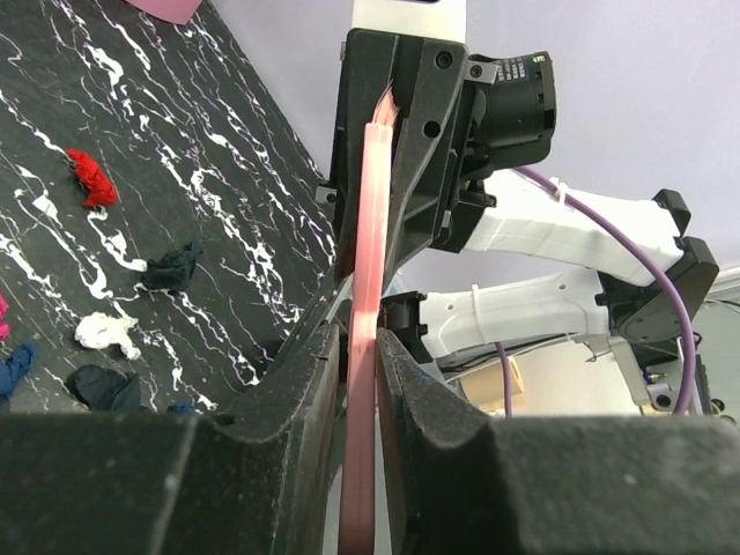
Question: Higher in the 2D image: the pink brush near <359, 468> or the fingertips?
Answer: The fingertips

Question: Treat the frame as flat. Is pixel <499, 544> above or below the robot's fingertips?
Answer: Below

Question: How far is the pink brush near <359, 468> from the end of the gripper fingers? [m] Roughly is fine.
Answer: About 0.05 m

